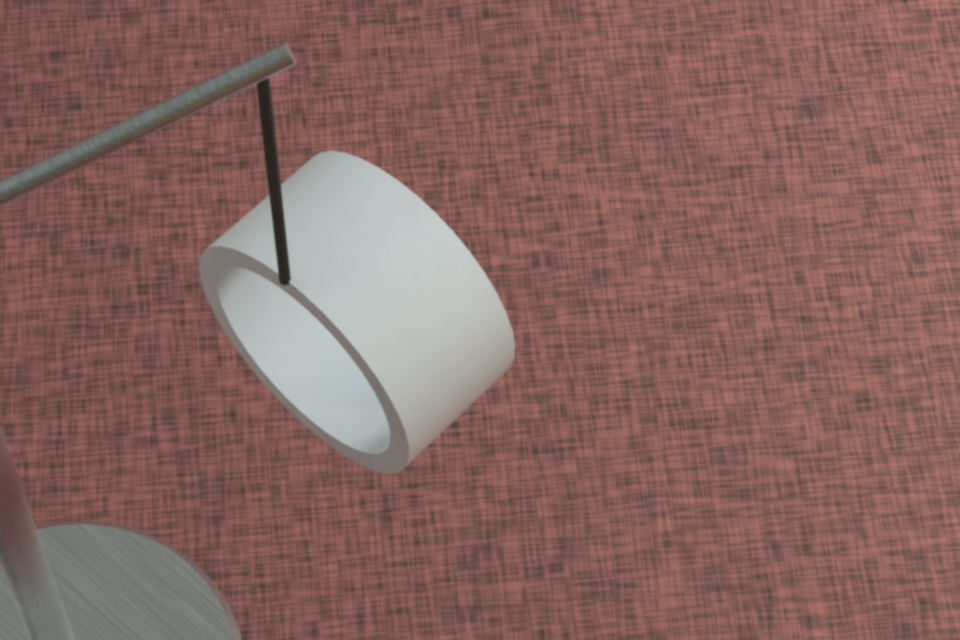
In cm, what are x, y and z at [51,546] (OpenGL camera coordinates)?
(-16.7, -8.8, -92.9)

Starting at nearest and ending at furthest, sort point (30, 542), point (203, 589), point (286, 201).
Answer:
point (286, 201), point (30, 542), point (203, 589)

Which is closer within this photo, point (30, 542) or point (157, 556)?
point (30, 542)

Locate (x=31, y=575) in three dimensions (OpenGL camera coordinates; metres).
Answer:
(-0.151, -0.086, -0.803)

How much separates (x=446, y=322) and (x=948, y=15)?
17.60 inches

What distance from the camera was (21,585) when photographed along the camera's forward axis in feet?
2.65

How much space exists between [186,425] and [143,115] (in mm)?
369

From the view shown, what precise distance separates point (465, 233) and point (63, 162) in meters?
0.41

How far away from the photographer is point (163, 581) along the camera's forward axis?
92.3cm

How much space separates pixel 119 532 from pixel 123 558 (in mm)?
11

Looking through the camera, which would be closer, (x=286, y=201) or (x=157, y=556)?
(x=286, y=201)

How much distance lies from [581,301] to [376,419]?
246mm

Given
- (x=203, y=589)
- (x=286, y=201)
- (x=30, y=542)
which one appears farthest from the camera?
(x=203, y=589)

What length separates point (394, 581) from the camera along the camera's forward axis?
0.94 meters

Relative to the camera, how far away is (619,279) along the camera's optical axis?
1.01 meters

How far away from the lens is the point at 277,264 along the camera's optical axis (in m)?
0.70

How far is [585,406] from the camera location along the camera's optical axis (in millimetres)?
979

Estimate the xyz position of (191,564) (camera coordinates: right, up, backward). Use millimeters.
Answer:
(-112, -95, -927)

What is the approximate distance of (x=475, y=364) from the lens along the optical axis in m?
0.73

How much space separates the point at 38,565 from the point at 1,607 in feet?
0.41

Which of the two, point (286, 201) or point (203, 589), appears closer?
point (286, 201)

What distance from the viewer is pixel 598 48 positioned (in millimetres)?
1070

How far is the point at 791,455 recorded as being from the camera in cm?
96.9
